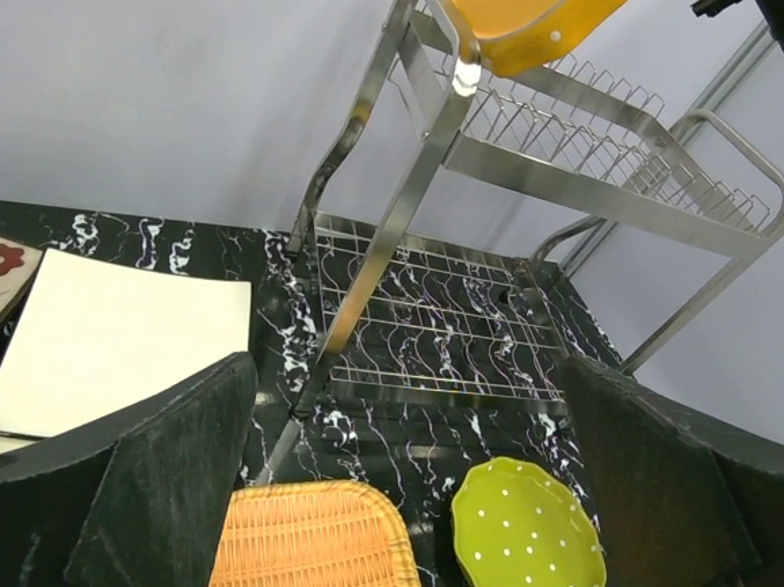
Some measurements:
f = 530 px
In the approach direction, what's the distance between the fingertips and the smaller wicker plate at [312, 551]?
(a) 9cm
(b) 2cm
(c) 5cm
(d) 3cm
c
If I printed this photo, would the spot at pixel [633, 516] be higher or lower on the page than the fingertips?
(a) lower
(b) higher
a
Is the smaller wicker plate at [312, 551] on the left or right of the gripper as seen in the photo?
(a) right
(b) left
b
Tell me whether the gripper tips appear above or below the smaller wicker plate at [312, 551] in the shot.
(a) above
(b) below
a
